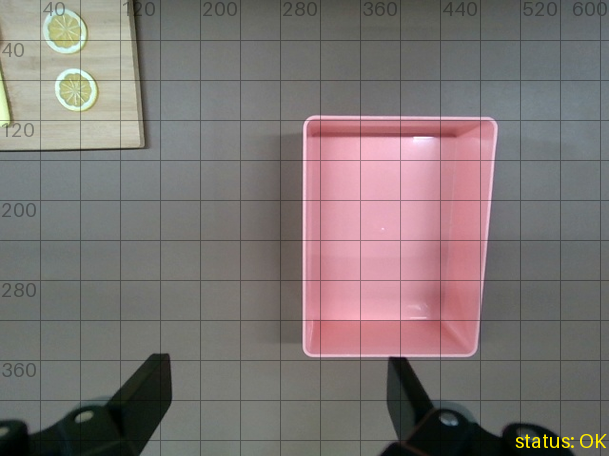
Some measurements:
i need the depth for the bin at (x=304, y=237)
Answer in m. 0.478 m
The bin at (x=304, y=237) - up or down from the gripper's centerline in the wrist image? up
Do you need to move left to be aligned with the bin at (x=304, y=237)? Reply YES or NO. NO
